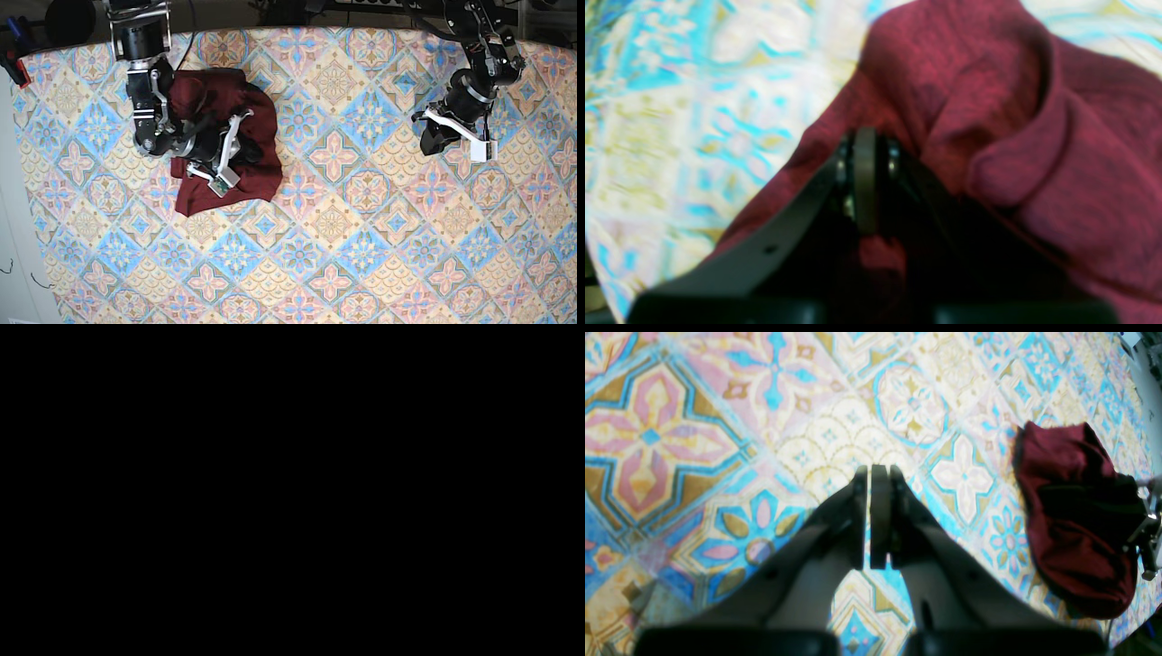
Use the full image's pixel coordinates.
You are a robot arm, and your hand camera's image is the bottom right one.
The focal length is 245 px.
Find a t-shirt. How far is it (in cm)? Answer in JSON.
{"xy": [1071, 512], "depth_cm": 29.2}
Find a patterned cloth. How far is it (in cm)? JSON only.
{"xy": [720, 423], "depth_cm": 15.6}
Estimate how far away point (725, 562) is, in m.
0.143
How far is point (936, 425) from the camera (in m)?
0.243
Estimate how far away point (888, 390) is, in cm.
22.2
